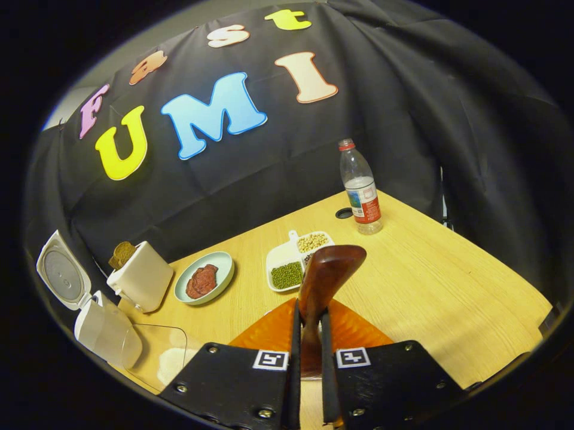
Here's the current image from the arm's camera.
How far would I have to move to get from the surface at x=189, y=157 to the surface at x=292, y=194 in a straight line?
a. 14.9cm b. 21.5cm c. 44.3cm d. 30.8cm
c

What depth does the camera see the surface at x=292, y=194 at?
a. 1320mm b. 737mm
b

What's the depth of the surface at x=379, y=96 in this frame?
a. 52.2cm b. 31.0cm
a

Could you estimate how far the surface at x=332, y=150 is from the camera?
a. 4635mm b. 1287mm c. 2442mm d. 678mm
d

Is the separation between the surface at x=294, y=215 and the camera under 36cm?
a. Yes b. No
b

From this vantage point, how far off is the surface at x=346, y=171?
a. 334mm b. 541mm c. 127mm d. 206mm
a

